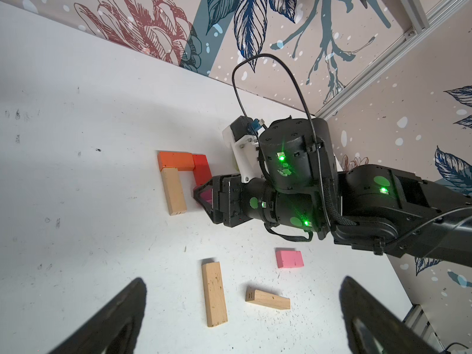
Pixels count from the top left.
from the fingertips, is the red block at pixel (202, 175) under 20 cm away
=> No.
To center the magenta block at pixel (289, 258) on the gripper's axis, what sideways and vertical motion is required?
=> 9.5 cm to the right and 23.3 cm down.
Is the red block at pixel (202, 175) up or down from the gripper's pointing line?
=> Down.
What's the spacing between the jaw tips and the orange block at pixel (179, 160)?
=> 29.4 cm.
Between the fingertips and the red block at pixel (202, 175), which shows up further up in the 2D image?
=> The red block at pixel (202, 175).
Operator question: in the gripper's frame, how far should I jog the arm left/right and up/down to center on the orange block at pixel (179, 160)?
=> 11.2 cm to the left and 5.4 cm down.
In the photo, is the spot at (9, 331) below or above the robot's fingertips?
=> Below.
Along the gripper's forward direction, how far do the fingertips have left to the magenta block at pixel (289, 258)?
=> 21.8 cm.
